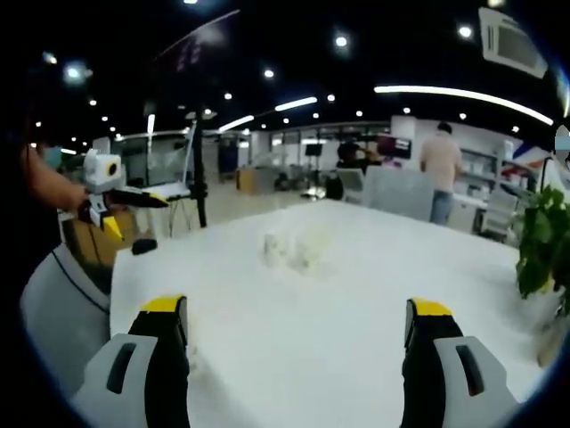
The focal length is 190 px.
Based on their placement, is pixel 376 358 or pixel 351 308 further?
pixel 351 308

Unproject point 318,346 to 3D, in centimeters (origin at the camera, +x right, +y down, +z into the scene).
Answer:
(3.6, 19.1, 23.0)

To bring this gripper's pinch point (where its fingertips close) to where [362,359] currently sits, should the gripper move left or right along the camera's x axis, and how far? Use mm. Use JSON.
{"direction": "right", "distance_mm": 85}

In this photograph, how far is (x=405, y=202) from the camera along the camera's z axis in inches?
36.17

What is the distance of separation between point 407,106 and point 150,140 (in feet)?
26.073

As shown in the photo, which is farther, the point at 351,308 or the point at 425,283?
the point at 425,283

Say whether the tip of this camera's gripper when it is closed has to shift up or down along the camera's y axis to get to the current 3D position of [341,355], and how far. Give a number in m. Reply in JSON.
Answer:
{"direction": "down", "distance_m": 0.143}

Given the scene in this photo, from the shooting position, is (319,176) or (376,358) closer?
(376,358)

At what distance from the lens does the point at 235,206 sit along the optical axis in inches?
171.70

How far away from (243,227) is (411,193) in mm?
884

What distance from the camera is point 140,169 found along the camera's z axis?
15.950ft

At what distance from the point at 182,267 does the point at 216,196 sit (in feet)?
17.539

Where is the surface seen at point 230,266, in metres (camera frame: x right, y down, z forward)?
(-0.158, 0.123, 0.440)

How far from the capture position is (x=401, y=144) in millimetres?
2453

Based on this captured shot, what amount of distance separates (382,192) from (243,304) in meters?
0.989

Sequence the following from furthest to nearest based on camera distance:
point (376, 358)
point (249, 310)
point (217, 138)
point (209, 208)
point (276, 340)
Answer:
1. point (217, 138)
2. point (209, 208)
3. point (249, 310)
4. point (276, 340)
5. point (376, 358)

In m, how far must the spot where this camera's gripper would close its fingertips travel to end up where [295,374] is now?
0.159

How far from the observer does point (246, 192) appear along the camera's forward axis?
5695 mm

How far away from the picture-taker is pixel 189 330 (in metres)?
0.232

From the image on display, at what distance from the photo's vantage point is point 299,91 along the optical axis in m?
3.851

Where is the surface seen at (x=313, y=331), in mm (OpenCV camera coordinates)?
(32, 182, 260)

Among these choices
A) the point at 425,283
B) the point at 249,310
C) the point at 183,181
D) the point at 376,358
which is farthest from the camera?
the point at 183,181

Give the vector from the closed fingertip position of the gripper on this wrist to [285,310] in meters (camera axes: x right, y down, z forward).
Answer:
(-0.026, 0.112, 0.179)

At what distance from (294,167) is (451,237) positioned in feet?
19.179

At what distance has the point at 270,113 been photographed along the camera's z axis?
5.488 metres

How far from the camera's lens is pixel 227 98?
3.916 metres

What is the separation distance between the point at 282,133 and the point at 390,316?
6.320 metres
